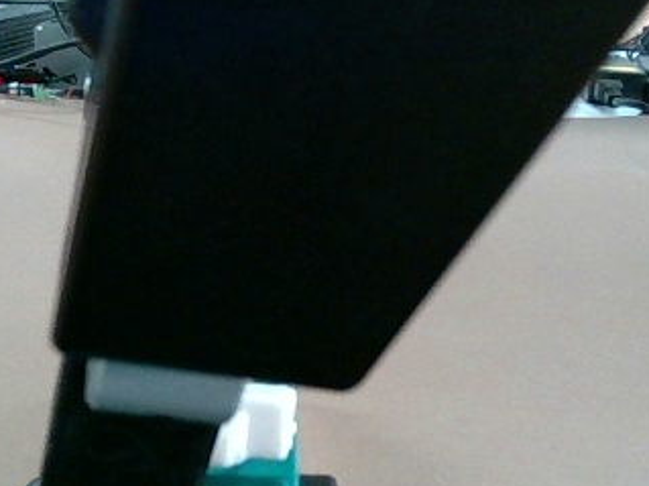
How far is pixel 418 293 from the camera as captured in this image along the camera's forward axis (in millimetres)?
84

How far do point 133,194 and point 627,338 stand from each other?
239 mm

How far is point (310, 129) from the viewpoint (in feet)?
0.231

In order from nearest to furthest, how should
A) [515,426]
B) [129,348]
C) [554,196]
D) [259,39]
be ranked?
[259,39] < [129,348] < [515,426] < [554,196]

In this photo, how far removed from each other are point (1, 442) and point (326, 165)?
161mm

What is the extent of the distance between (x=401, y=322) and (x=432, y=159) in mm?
21

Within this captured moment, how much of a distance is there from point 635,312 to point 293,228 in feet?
0.818

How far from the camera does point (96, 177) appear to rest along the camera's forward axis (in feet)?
0.235

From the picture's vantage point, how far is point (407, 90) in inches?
2.69

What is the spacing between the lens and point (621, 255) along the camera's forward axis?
351 millimetres

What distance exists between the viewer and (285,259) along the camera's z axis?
8.0cm

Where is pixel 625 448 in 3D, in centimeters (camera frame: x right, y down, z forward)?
(7.9, 5.4, 21.5)

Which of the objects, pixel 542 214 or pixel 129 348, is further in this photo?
pixel 542 214

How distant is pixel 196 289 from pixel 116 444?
34mm

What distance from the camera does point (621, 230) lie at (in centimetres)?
38.3

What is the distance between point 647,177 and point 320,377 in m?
0.425

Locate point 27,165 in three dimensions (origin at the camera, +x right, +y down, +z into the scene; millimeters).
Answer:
(-170, -44, 436)

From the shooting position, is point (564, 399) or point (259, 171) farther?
point (564, 399)

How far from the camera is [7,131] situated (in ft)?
1.675

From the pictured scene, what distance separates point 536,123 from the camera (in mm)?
71

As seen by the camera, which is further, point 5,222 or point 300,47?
point 5,222

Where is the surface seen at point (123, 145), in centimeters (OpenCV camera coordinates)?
(-1.8, -0.9, 6.9)

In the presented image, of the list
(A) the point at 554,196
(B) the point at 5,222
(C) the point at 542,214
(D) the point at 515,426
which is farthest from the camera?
(A) the point at 554,196
